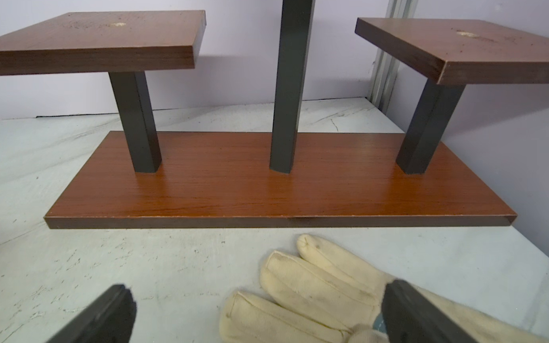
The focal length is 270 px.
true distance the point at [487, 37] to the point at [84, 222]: 41.6 cm
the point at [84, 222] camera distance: 25.4 cm
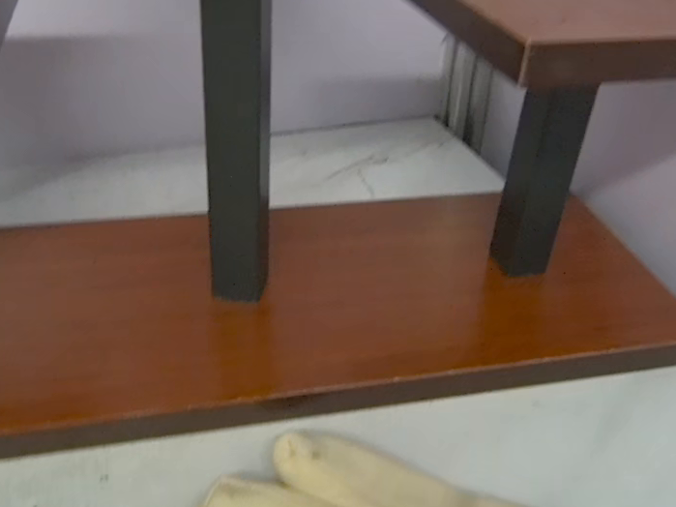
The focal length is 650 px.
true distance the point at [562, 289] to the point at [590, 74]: 15.9 cm
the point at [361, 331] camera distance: 33.2 cm
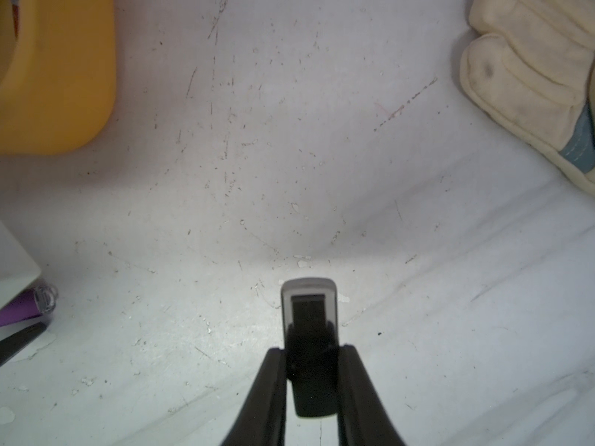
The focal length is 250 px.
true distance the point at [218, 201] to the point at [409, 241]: 13.3 cm
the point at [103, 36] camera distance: 13.9 cm
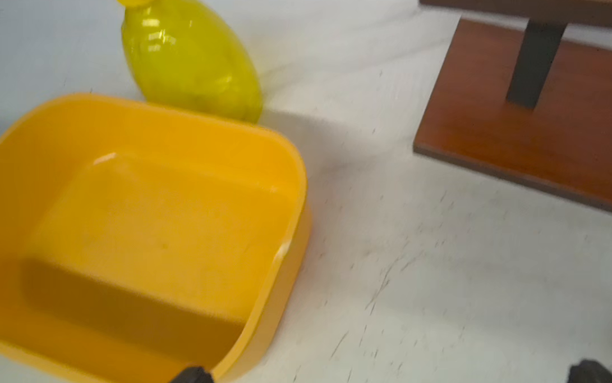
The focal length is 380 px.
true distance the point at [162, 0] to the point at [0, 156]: 16.7 cm
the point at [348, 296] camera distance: 28.1 cm
